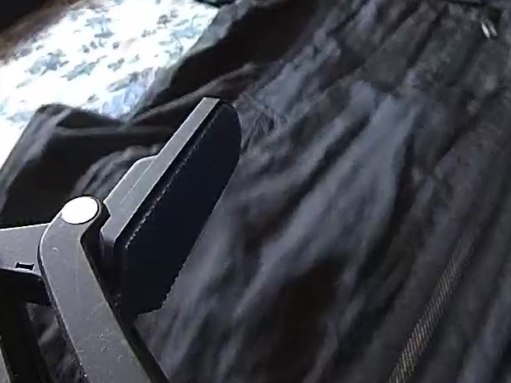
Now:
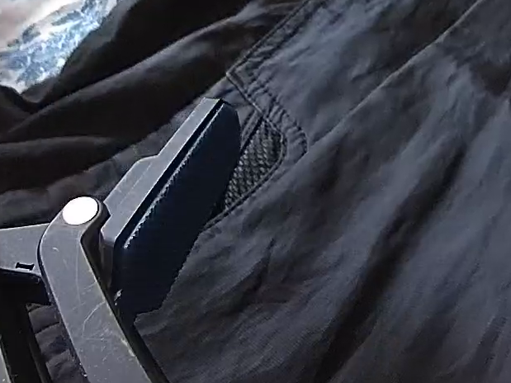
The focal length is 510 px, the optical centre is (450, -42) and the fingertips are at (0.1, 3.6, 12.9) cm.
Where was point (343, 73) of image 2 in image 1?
[303, 91]
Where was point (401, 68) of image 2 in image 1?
[334, 86]
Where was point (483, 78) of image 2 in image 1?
[378, 88]
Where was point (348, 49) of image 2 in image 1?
[305, 80]
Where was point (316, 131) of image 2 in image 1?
[291, 116]
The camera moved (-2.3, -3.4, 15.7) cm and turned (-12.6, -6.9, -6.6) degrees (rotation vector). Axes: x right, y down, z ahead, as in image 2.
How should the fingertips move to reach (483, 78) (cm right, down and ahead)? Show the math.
Same point in image 1: (378, 88)
Lens distortion: small
With the camera's turn undone = (378, 88) rotated by (12.6, 6.9, 6.6) degrees = (434, -33)
Shift in y = -33 - 78 = -111 px
Pixels from centre = -33 - (-42) = 9 px
Depth = (focal length · move down - pixels from centre · move ahead) / shift = (510 · (-3.4) - 9 · 15.7) / (-111) = (-1734 - 141.3) / (-111) = -1875.3 / (-111) = 16.9 cm
Right of the camera = (x - centre x) · depth / focal length = (483 - 450) · 16.9 / 510 = 1.1 cm
Down from the camera = (y - centre y) · depth / focal length = (78 - (-42)) · 16.9 / 510 = 4.0 cm
Offset = (right, down, depth) - fingertips = (1.1, 4.0, 16.9) - (0.1, 3.6, 12.9) = (1.0, 0.4, 4.0) cm
Is that point where the fingertips would close? no
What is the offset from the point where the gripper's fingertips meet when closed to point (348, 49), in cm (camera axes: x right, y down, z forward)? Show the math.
Same point in image 1: (305, 80)
Lens distortion: too large to triangulate
Depth by eye ≈ 18.1 cm
Right of the camera = (x - centre x) · depth / focal length = (348 - 450) · 18.1 / 510 = -3.6 cm
Down from the camera = (y - centre y) · depth / focal length = (49 - (-42)) · 18.1 / 510 = 3.2 cm
Offset = (right, down, depth) - fingertips = (-3.6, 3.2, 18.1) - (0.1, 3.6, 12.9) = (-3.7, -0.4, 5.2) cm
Is that point where the fingertips would close? no
